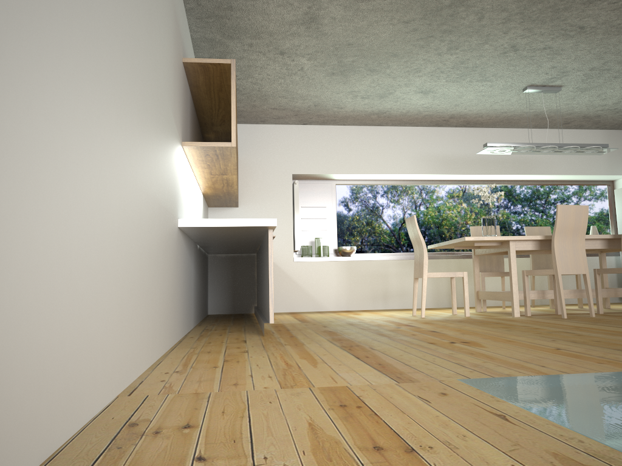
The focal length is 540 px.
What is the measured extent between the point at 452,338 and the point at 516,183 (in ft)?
16.9

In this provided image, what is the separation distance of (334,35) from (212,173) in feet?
5.24

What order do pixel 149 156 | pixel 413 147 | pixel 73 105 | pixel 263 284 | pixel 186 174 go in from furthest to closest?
1. pixel 413 147
2. pixel 263 284
3. pixel 186 174
4. pixel 149 156
5. pixel 73 105

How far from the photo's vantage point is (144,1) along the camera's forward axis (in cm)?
235

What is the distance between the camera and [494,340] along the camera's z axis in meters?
3.16

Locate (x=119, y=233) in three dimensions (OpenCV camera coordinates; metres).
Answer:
(-0.66, 0.06, 1.85)

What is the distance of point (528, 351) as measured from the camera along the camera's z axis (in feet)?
8.80

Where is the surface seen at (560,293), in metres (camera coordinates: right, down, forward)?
(2.23, 0.69, 4.80)

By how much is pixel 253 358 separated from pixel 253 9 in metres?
2.72

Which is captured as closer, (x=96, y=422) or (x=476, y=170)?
(x=96, y=422)

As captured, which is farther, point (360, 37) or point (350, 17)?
point (360, 37)

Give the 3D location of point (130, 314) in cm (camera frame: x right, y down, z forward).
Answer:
(-68, 37, 203)

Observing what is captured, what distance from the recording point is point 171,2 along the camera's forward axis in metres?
3.29

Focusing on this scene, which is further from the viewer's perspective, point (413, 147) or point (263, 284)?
point (413, 147)

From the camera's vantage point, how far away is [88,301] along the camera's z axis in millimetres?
1466

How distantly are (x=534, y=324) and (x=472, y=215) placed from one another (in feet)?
12.2

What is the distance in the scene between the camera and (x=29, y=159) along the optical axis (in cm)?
106

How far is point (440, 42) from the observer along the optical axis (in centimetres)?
476

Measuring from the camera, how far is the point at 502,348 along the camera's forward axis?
2.80 metres

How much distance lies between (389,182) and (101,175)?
627cm

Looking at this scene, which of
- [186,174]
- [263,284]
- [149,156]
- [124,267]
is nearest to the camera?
[124,267]

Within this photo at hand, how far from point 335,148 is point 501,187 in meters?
2.59

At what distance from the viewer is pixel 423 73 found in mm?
5469
